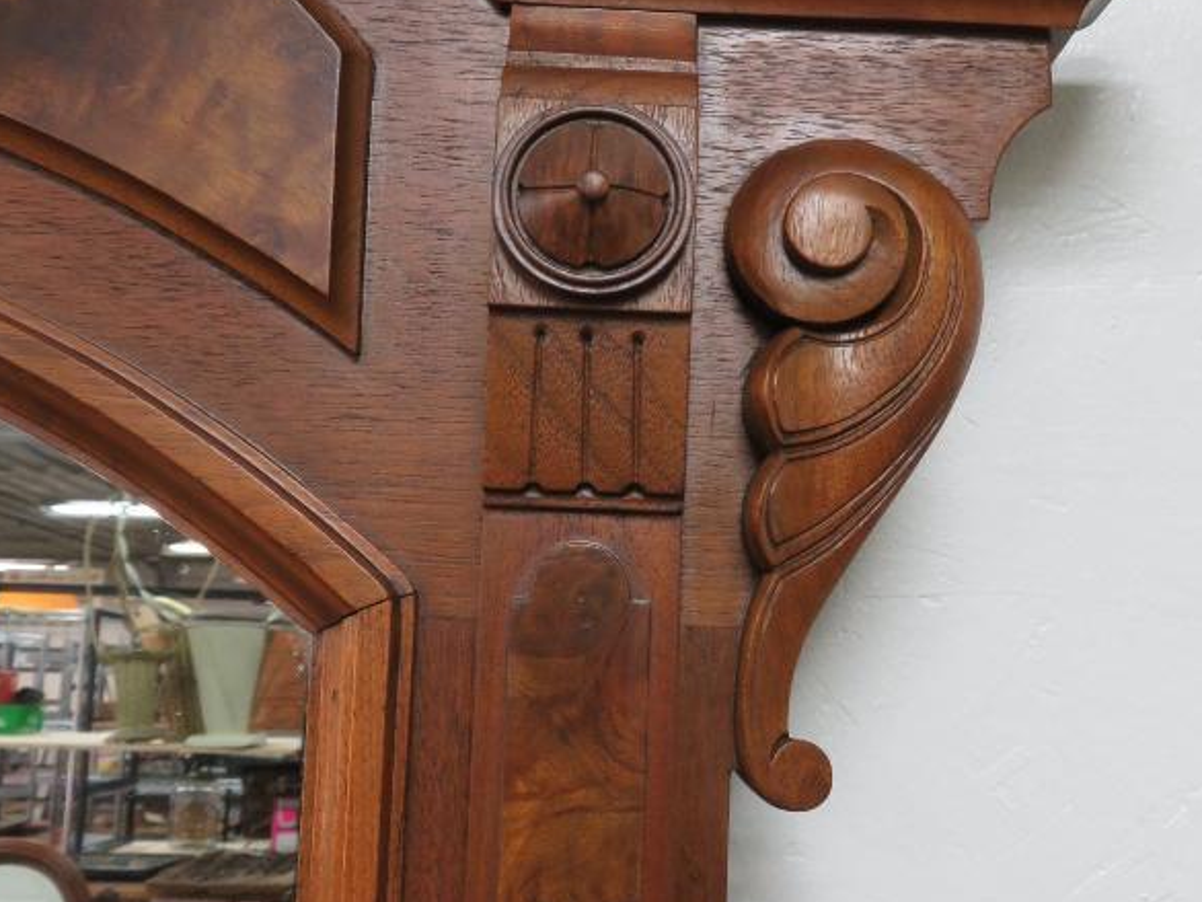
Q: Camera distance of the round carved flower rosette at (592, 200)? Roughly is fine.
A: Approximately 703 mm
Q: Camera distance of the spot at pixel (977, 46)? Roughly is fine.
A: Approximately 749 mm
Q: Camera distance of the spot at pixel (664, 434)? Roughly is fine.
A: Approximately 713 mm
